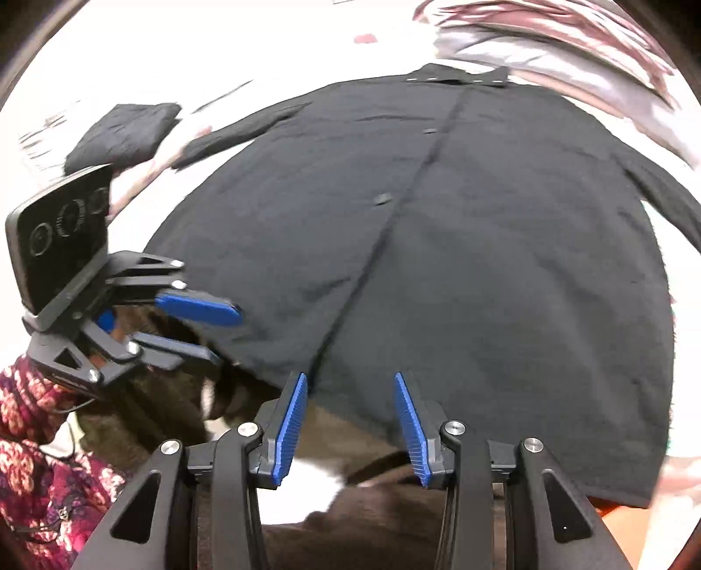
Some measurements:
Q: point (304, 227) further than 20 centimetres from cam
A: yes
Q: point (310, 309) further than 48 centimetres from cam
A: no
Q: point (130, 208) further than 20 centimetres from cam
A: yes
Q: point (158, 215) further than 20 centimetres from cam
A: yes
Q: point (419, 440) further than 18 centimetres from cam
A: no
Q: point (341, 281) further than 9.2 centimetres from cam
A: yes
